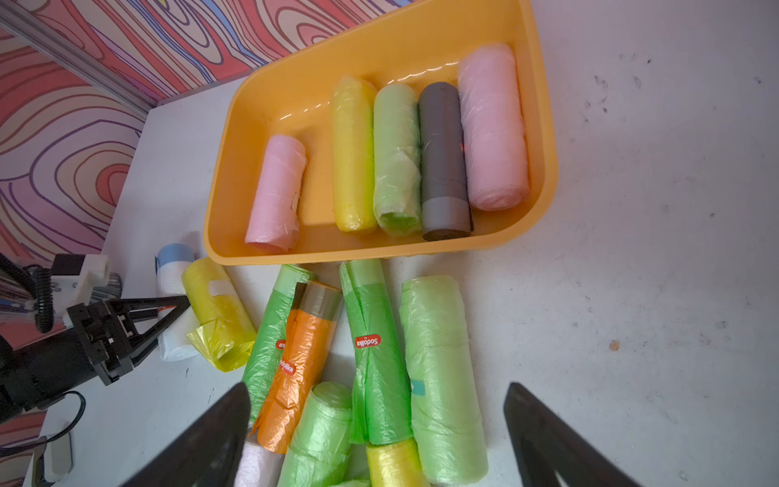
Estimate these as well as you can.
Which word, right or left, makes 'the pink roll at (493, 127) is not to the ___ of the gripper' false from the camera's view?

right

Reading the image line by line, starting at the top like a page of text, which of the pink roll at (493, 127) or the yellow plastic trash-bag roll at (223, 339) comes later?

the yellow plastic trash-bag roll

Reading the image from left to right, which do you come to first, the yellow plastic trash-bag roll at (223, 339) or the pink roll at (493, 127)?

the yellow plastic trash-bag roll

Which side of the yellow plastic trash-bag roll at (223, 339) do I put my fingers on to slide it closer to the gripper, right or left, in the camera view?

left

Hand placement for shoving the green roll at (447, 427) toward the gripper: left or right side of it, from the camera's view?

right

